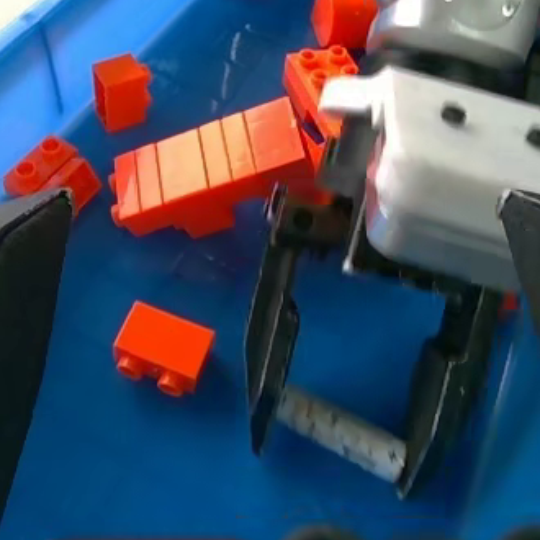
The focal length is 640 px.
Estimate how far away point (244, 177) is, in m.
0.21
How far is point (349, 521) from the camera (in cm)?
18.2
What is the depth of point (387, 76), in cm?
14.7
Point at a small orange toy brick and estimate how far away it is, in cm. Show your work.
Location: (161, 346)
Endpoints: (119, 334), (201, 367)
Size in the image = sqrt((201 - 119)**2 + (367 - 334)**2) = 88 px
Actual size ~ 2.8 cm
Depth = focal length * actual size / size in the image = 640 * 2.8 / 88 = 20.4 cm
